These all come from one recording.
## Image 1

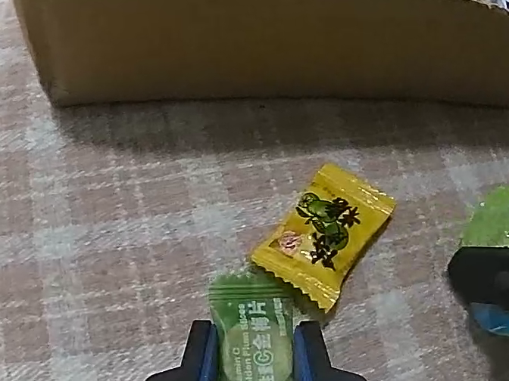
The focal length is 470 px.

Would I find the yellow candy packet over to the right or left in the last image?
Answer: right
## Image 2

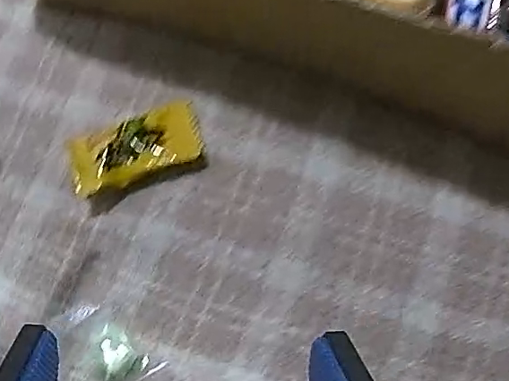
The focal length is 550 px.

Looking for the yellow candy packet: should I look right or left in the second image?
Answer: left
